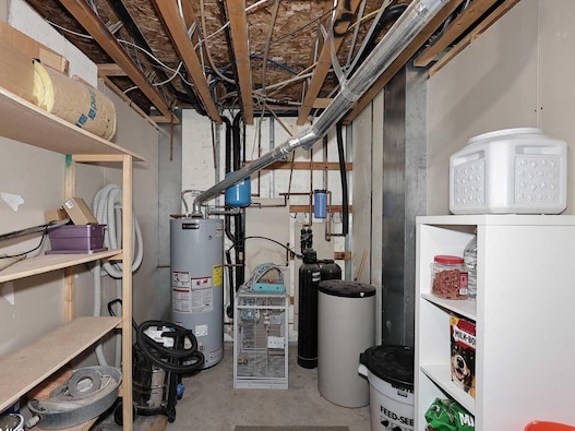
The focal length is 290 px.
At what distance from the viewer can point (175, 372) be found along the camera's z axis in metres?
1.78

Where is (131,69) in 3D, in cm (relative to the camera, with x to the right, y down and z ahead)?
(-107, -99, 191)

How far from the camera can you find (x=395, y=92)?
2.25 metres

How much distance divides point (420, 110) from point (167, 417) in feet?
9.11

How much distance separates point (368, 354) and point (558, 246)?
1.22 m

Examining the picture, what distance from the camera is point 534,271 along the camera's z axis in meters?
1.00

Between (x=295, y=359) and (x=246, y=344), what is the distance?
74 centimetres

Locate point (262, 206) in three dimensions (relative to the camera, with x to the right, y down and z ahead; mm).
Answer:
(-295, -96, 3252)

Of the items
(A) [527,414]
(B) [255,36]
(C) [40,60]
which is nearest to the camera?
(A) [527,414]

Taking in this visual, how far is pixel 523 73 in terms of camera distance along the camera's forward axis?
133 cm

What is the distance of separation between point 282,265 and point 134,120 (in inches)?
79.8

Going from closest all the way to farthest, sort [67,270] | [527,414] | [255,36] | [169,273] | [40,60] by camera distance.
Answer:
1. [527,414]
2. [40,60]
3. [67,270]
4. [255,36]
5. [169,273]

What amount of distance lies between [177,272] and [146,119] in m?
1.56

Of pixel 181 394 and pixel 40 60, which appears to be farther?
pixel 181 394

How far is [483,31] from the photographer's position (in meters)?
1.64

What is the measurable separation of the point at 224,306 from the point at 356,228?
1.69 m

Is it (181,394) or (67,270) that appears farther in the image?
(181,394)

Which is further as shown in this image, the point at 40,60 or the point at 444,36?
the point at 444,36

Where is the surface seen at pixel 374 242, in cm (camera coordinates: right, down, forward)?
(77, 25, 268)

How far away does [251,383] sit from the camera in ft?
7.99

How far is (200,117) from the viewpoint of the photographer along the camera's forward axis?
10.8 ft

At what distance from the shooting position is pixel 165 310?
3.21 m

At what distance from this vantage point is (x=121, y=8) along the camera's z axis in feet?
5.12
